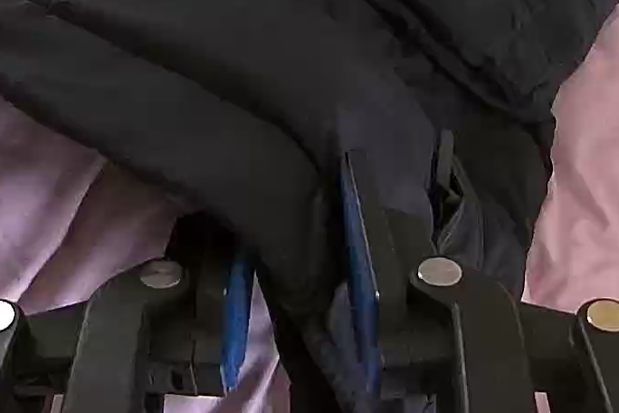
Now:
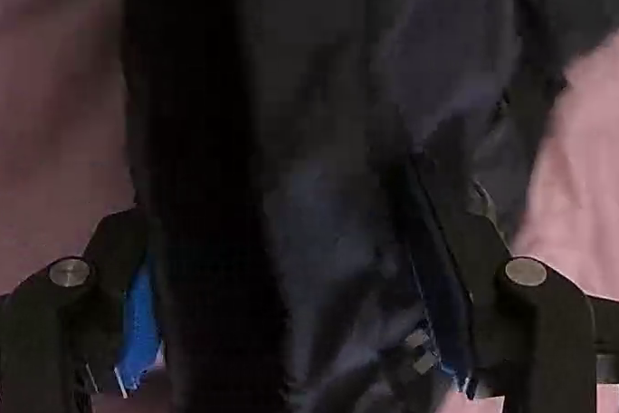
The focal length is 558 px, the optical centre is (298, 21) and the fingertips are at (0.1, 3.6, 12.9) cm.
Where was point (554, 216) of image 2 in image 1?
[581, 246]
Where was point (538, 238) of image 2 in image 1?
[566, 277]
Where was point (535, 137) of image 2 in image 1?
[528, 190]
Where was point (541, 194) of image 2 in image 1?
[557, 235]
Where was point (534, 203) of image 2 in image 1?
[550, 249]
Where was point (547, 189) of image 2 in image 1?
[567, 225]
